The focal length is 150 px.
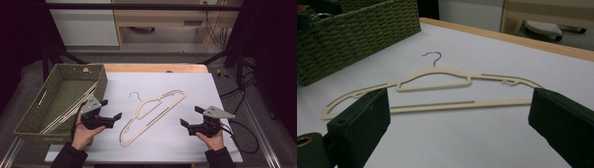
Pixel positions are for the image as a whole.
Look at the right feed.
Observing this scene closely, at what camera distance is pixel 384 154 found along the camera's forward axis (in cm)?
21.1

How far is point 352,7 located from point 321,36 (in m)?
0.30

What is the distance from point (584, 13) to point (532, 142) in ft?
4.39

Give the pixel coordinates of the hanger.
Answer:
[437,70]

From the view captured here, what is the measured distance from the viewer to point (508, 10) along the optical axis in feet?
4.46

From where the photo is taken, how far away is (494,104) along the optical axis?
10.03 inches

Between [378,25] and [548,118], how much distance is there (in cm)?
46.3

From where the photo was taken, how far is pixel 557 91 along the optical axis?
269mm

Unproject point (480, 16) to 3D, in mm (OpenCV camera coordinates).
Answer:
(342, -662, 1489)

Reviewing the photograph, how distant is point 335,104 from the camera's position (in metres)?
0.29

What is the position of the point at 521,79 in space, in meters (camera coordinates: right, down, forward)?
(0.150, -0.009, 0.296)

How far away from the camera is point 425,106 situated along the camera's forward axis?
270 millimetres

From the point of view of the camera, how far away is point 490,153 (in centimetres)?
19.8

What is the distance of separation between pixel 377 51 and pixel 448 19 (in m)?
1.39

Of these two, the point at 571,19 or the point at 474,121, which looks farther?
the point at 571,19

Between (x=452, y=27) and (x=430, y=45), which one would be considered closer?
(x=430, y=45)

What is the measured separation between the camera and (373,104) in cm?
7.4

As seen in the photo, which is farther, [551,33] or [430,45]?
[551,33]
